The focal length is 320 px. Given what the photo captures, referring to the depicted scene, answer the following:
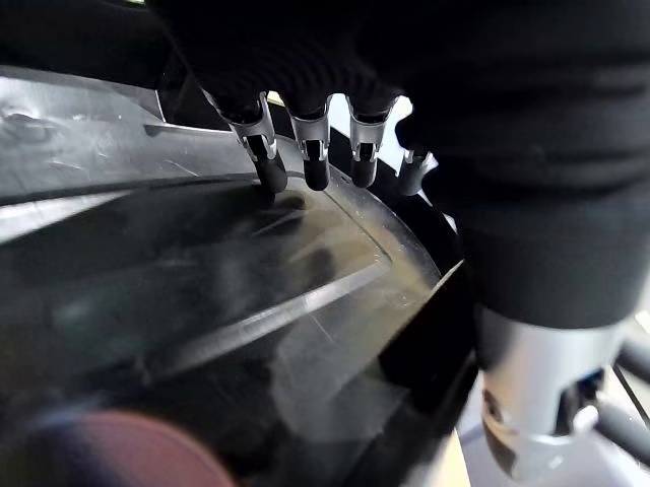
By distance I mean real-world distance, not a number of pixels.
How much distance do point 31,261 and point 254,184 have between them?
104 mm

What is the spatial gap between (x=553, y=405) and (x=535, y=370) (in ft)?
0.035

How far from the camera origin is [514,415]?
0.239 feet

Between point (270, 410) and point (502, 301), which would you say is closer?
point (502, 301)

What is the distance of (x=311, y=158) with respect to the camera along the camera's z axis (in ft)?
0.502

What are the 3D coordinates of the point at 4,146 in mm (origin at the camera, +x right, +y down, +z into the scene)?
(-132, -47, 127)

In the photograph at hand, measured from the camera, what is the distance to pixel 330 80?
70 millimetres

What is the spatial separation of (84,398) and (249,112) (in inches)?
4.03

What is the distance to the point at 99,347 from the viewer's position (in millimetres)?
105

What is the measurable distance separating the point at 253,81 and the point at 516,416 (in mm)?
100

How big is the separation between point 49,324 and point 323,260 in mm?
111

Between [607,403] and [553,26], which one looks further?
[607,403]

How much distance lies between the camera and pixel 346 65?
0.064 metres

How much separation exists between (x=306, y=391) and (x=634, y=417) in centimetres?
12.0

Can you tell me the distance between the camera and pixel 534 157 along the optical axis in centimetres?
4.9

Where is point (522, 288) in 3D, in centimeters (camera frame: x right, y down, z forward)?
(3.4, 0.5, 5.6)

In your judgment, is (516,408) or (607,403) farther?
(607,403)

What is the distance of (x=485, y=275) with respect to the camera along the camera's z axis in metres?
0.061

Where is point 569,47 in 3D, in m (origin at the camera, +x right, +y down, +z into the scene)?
(0.030, -0.027, 0.039)

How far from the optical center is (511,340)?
6.3 centimetres

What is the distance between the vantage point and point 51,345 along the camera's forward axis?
0.097 m

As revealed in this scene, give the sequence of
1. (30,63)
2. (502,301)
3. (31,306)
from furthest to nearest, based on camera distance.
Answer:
(30,63) → (31,306) → (502,301)

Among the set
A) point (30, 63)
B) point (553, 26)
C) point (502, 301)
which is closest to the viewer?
point (553, 26)
